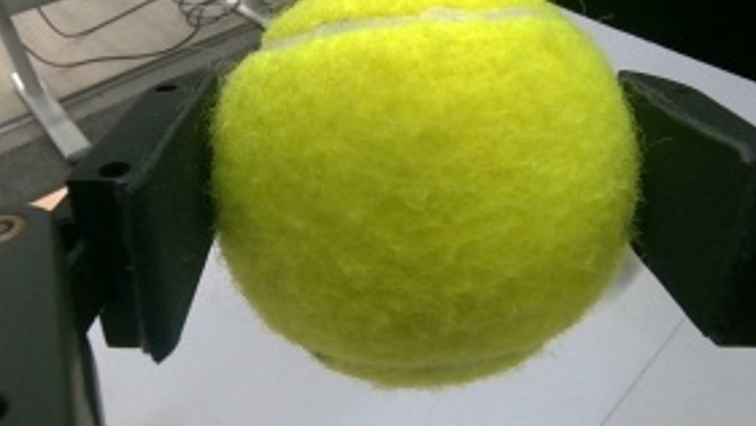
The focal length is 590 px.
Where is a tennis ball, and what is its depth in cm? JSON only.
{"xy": [422, 138], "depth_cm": 7.8}
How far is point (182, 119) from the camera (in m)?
0.09
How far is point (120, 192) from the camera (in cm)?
7.4
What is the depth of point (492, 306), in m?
0.08
